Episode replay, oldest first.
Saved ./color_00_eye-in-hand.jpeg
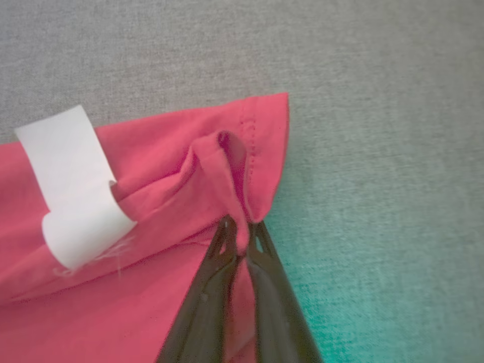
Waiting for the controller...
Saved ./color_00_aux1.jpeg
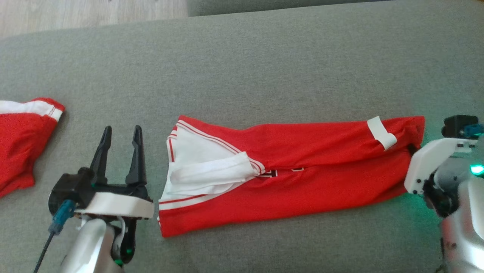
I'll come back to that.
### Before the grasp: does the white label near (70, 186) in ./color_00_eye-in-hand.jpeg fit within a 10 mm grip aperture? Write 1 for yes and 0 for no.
0

